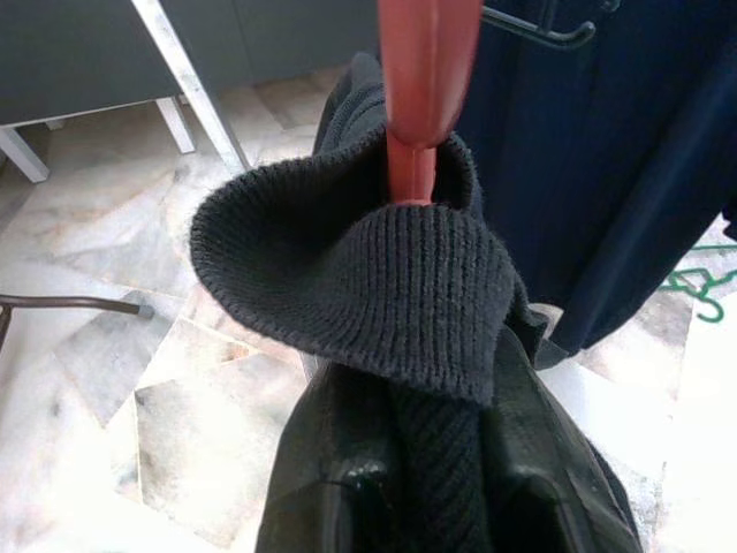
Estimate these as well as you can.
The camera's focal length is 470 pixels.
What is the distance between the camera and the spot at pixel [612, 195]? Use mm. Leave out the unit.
487

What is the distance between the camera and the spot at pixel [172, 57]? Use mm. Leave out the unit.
384

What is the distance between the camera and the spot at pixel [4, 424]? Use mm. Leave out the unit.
861

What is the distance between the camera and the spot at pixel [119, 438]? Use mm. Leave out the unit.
826

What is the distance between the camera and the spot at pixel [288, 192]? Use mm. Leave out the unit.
71

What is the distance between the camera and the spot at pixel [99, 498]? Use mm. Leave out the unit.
770

